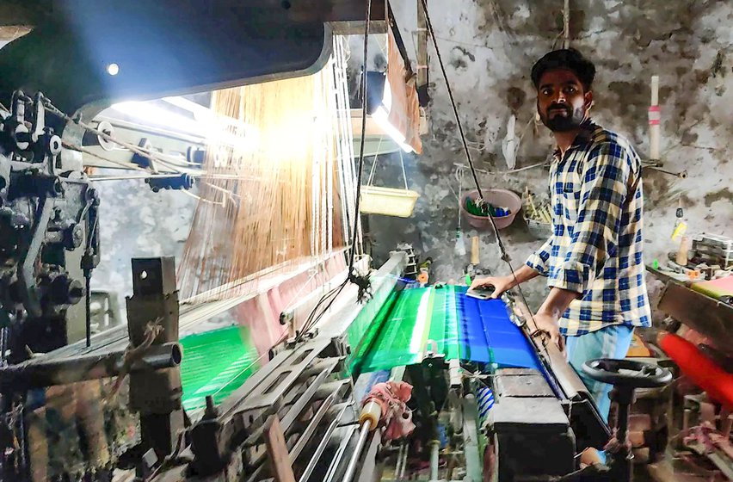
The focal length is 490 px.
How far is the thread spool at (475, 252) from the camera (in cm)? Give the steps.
Opposite edges: (475, 235), (474, 265)
True size: about 27.4 cm
Size in the image = sqrt((475 - 474)^2 + (265 - 235)^2) = 30 px
Distance from the camera = focal length * true size / size in the image = 490 * 27.4 / 30 = 447.5 cm
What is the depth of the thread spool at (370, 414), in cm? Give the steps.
Opposite edges: (373, 399), (364, 424)
True size: about 7.3 cm
Size in the image = sqrt((373 - 364)^2 + (424 - 399)^2) = 27 px
Distance from the camera = focal length * true size / size in the image = 490 * 7.3 / 27 = 132.5 cm
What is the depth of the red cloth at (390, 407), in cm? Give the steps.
Opposite edges: (389, 380), (389, 440)
True size: about 18.0 cm
Size in the image = 440 - 380 = 60 px
Distance from the camera = focal length * true size / size in the image = 490 * 18.0 / 60 = 147.0 cm
